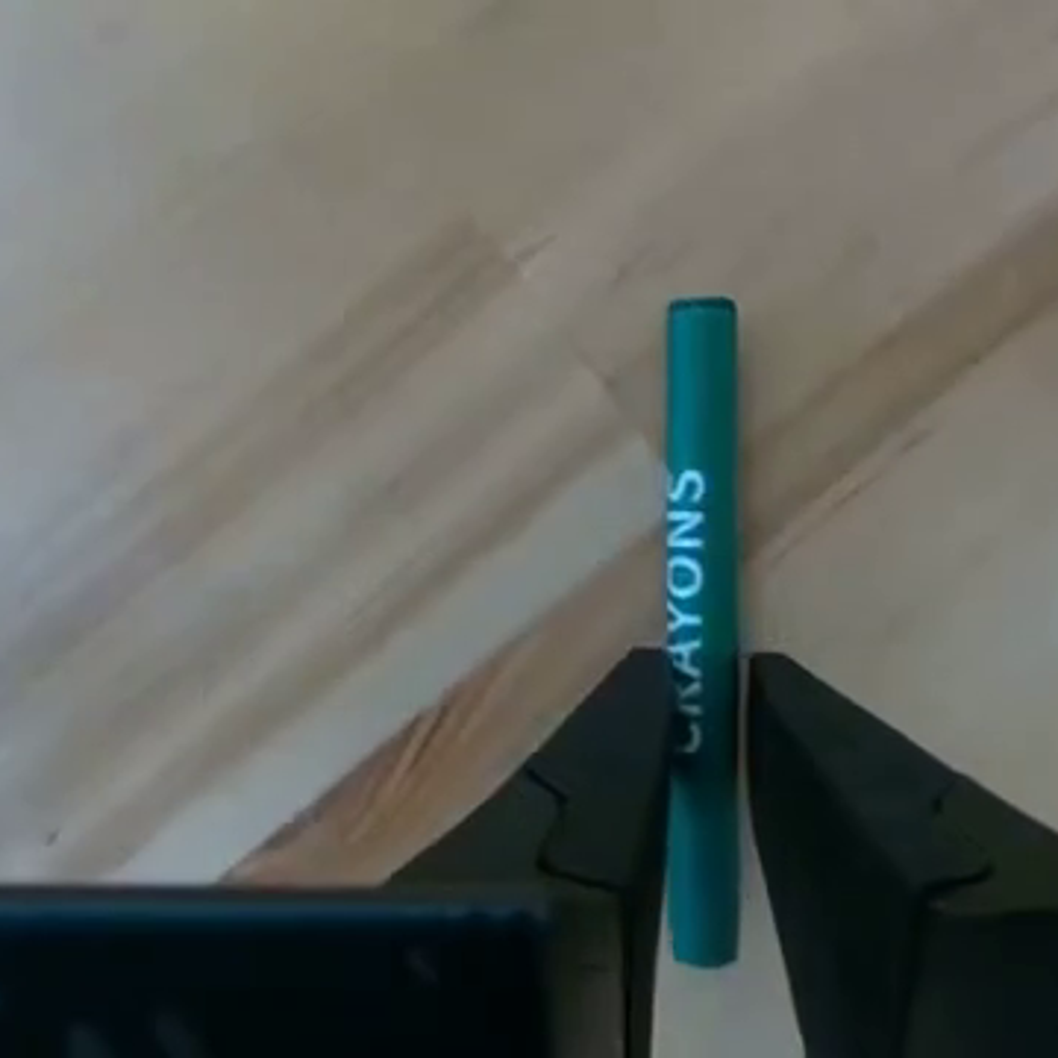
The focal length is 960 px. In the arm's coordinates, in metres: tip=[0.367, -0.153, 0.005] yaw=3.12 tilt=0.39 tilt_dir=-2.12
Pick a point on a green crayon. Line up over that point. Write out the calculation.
Green crayon: at (697, 530)
Going straight down, the gripper lands at: (715, 699)
Offset right in the picture ~ -0.003 m
Offset up in the picture ~ 0.020 m
Picture right, in the arm's axes = (cos(yaw), sin(yaw)) = (cos(3.12), sin(3.12)) = (-1.000, 0.022)
Picture up, in the arm's axes = (-sin(yaw), cos(yaw)) = (-0.022, -1.000)
Move = offset right * picture right + offset up * picture up = -0.003 * (-1.000, 0.022) + 0.020 * (-0.022, -1.000) = (0.003, -0.020) m
Target = tip + move = (0.367, -0.153) + (0.003, -0.020) = (0.370, -0.173) m
Length of the move = sqrt(0.003**2 + (-0.020)**2) = 0.02022 m
Lined up before moving (within 0.02 m)? 0.02022 >= 0.02, so no
